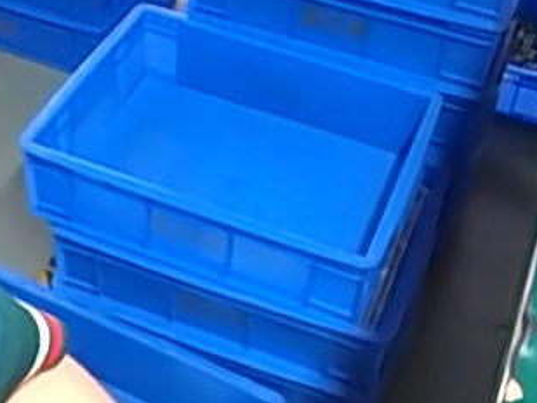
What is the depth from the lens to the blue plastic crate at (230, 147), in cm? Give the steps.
Edge pixels: (29, 123), (409, 238)
True span across the line of sight ≈ 46.0 cm
Span in the image = √((409 - 29)² + (238 - 123)²) = 397 px
Focal length ≈ 1040 px
Distance from the camera = focal length × true span / span in the image = 1040 × 46.0 / 397 = 120.5 cm
